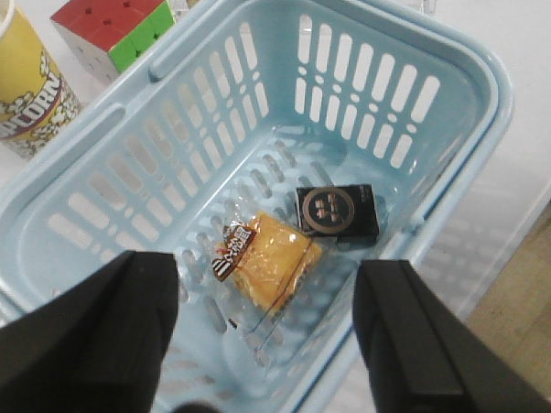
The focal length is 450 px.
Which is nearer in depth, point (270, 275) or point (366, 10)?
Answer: Point (366, 10) is closer to the camera.
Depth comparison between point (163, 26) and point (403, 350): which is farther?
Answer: Point (163, 26) is farther.
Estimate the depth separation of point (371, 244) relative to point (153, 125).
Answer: 93 millimeters behind.
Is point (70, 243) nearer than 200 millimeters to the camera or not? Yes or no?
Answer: no
